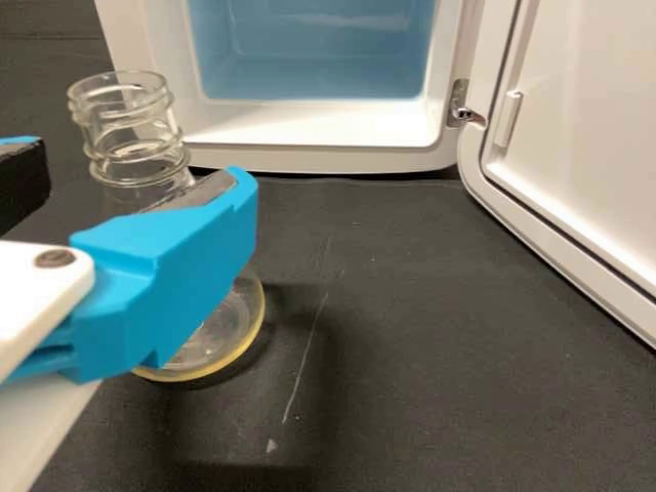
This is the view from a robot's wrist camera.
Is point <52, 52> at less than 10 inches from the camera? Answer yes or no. no
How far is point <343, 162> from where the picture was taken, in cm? about 36.1 centimeters
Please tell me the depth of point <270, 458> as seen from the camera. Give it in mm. about 195 millimeters
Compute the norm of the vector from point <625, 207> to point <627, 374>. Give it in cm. about 8.4 centimeters
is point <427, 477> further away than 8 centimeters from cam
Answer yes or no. yes
